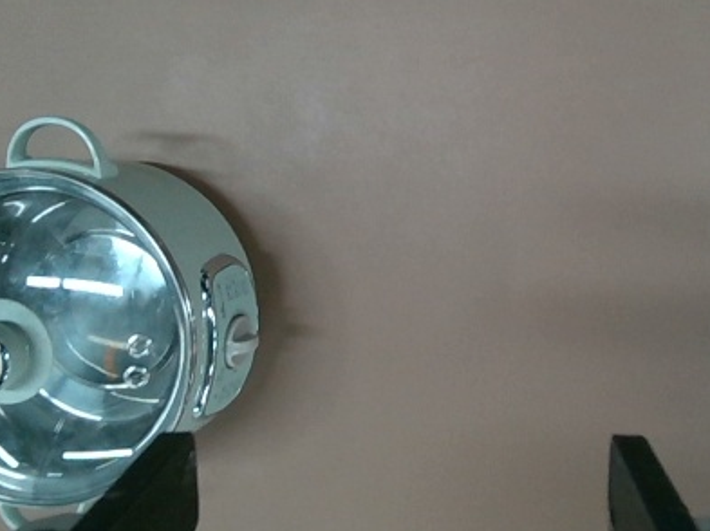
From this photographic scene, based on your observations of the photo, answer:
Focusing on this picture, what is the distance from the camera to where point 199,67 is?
0.613 meters

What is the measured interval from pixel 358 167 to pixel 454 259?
0.113 m

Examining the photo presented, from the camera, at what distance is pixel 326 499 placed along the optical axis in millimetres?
647

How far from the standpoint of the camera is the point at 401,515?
0.633 meters

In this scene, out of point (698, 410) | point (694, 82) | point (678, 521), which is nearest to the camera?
point (678, 521)

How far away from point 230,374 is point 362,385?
125 mm

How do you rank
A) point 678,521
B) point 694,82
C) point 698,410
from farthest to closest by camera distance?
point 698,410, point 694,82, point 678,521

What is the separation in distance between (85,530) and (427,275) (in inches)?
19.01

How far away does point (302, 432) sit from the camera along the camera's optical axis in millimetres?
642

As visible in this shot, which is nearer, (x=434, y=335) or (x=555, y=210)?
(x=555, y=210)

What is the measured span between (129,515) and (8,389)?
1.337 feet

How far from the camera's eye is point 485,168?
1.880ft

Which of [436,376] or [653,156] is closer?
[653,156]

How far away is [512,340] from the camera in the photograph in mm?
589

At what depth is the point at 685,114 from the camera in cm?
53.1

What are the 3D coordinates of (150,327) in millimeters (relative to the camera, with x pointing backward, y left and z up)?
(-591, 161, -49)

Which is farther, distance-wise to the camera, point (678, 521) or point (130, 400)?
point (130, 400)

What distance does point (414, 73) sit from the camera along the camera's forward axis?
0.574 m

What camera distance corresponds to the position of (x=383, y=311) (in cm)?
61.0

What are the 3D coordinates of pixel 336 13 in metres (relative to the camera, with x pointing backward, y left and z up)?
(-0.581, 0.015, 0.212)

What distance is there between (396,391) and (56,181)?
313 mm

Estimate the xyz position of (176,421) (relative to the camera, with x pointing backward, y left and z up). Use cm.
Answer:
(-51.9, 12.3, -10.8)

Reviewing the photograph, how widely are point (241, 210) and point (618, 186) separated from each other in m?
0.322
